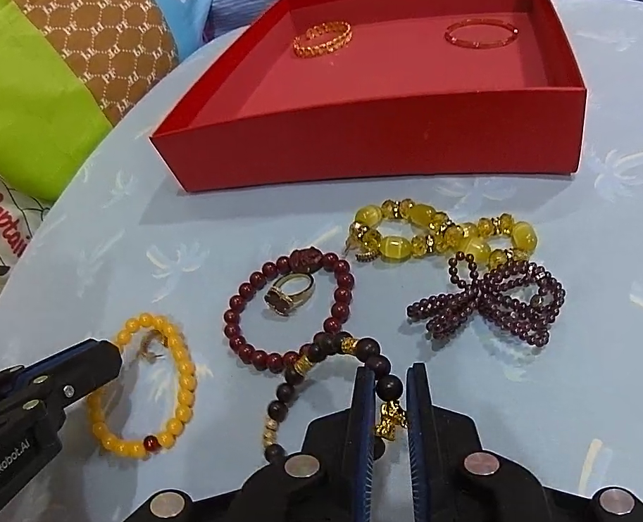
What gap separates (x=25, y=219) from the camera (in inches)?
15.08

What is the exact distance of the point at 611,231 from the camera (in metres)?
0.165

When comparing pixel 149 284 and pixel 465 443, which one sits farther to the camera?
pixel 149 284

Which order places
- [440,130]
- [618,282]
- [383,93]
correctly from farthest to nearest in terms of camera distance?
[383,93] → [440,130] → [618,282]

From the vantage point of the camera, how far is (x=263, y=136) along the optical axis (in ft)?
0.734

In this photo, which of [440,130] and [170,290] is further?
[170,290]

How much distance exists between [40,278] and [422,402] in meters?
0.319

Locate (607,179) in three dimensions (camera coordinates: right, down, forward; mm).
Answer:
(142, -43, 183)

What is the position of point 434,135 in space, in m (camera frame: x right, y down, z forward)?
(0.052, -0.060, 0.195)

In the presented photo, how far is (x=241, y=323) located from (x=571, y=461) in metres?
0.153

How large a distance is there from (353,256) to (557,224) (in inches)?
3.82

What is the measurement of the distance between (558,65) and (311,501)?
0.256 m

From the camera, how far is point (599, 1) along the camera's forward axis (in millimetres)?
308

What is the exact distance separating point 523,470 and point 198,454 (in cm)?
14.2

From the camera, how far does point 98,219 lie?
0.311 meters

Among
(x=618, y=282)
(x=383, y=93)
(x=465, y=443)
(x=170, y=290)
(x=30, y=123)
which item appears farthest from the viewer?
(x=30, y=123)

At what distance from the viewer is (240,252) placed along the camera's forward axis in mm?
233

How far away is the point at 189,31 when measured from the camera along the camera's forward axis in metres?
0.511

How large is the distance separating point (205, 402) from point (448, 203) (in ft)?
0.485

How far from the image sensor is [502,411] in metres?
0.139

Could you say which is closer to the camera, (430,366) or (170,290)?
(430,366)

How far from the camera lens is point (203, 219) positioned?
10.30 inches

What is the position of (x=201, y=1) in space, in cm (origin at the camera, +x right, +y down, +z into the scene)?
(-18.2, -36.2, 52.3)
